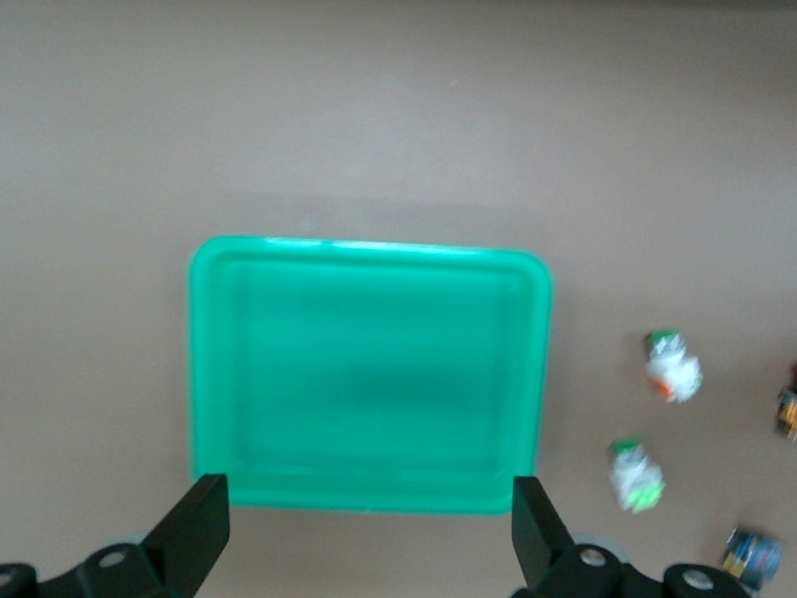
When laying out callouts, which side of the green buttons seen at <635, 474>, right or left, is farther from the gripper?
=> right
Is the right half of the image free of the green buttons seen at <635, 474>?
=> no
